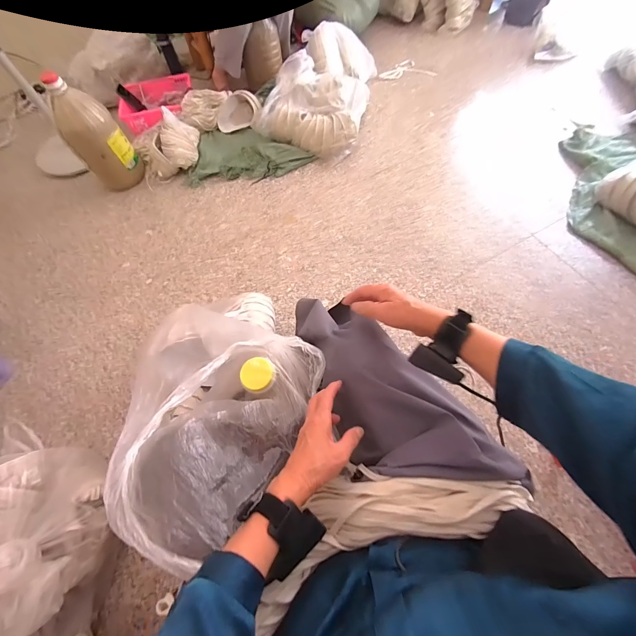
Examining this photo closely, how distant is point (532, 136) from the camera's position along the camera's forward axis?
1.546 m

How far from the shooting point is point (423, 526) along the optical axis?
333 millimetres

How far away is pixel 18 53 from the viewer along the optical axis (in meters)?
1.327

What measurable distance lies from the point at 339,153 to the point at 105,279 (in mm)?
1105

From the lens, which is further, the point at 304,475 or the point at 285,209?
the point at 285,209

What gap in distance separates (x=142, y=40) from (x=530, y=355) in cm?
221.5

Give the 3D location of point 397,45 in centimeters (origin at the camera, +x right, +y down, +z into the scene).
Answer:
(49.6, -170.1, 180.0)

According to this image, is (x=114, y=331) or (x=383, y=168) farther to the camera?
(x=383, y=168)

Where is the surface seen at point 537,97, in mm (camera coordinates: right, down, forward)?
(1177, -1183, 1546)

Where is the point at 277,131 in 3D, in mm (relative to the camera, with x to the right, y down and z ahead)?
(-184, -844, 1304)

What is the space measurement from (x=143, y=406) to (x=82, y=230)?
1.070 meters

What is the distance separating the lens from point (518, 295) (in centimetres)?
98.8

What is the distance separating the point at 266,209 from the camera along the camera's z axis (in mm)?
1207

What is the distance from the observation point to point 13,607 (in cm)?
53.9

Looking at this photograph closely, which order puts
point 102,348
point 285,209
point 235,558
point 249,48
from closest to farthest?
point 235,558 → point 102,348 → point 285,209 → point 249,48

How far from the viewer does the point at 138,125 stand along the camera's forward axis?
1409mm

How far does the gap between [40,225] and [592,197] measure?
7.373 ft

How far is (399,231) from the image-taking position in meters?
1.141

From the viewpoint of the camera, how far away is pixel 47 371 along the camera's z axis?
0.950 metres

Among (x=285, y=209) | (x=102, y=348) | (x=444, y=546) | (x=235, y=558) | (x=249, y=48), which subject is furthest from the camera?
(x=249, y=48)

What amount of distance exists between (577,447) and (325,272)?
0.882m

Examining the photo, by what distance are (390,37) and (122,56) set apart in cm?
154.0
